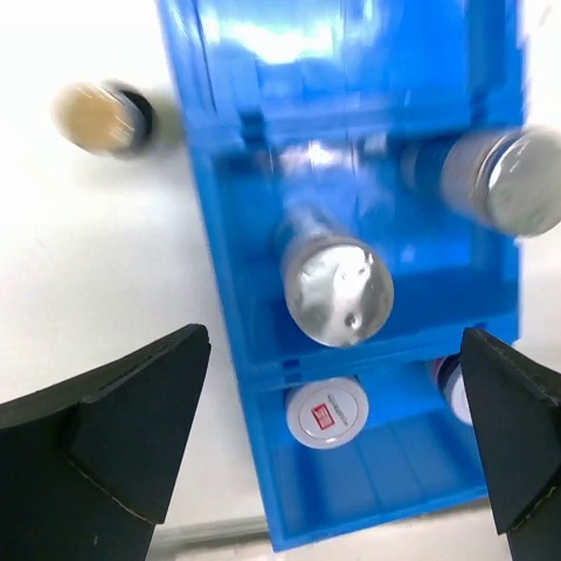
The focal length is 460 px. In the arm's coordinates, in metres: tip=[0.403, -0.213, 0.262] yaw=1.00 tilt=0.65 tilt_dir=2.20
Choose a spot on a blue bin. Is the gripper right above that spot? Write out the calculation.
Blue bin: pixel (278, 76)
Going straight down, the gripper lands at: (266, 223)
Error right in the image ≈ 0.014 m
Error up in the image ≈ 0.111 m
Image right, in the arm's axes = (cos(yaw), sin(yaw)) = (cos(1.00), sin(1.00)) = (0.540, 0.841)
Image up, in the arm's axes = (-sin(yaw), cos(yaw)) = (-0.841, 0.540)
Move = error right × image right + error up × image up = 0.014 × (0.540, 0.841) + 0.111 × (-0.841, 0.540) = (-0.086, 0.072) m
New position = tip + move = (0.403, -0.213) + (-0.086, 0.072) = (0.317, -0.141) m
Distance to move = √((-0.086)² + 0.072²) = 0.112 m
Lined up (within 0.02 m)? 0.112 ≥ 0.02, so no
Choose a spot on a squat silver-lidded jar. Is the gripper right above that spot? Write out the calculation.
Squat silver-lidded jar: pixel (338, 281)
Going straight down, the gripper lands at: (266, 223)
Error right in the image ≈ 0.024 m
Error up in the image ≈ -0.010 m
Image right, in the arm's axes = (cos(yaw), sin(yaw)) = (cos(1.00), sin(1.00)) = (0.540, 0.841)
Image up, in the arm's axes = (-sin(yaw), cos(yaw)) = (-0.841, 0.540)
Move = error right × image right + error up × image up = 0.024 × (0.540, 0.841) + (-0.010) × (-0.841, 0.540) = (0.021, 0.015) m
New position = tip + move = (0.403, -0.213) + (0.021, 0.015) = (0.424, -0.198) m
Distance to move = √(0.021² + 0.015²) = 0.026 m
Lined up (within 0.02 m)? 0.026 ≥ 0.02, so no
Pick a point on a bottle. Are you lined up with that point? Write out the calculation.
Bottle: pixel (510, 180)
Going straight down, the gripper lands at: (266, 223)
Error right in the image ≈ 0.120 m
Error up in the image ≈ 0.041 m
Image right, in the arm's axes = (cos(yaw), sin(yaw)) = (cos(1.00), sin(1.00)) = (0.540, 0.841)
Image up, in the arm's axes = (-sin(yaw), cos(yaw)) = (-0.841, 0.540)
Move = error right × image right + error up × image up = 0.120 × (0.540, 0.841) + 0.041 × (-0.841, 0.540) = (0.030, 0.123) m
New position = tip + move = (0.403, -0.213) + (0.030, 0.123) = (0.433, -0.090) m
Distance to move = √(0.030² + 0.123²) = 0.127 m
Lined up (within 0.02 m)? 0.127 ≥ 0.02, so no
